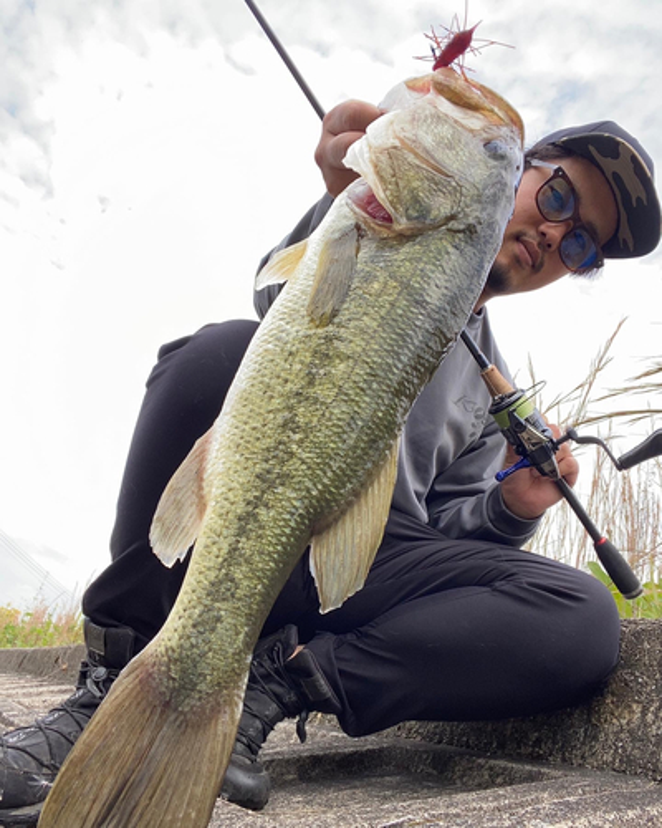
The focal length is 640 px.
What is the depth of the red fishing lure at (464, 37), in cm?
47.6
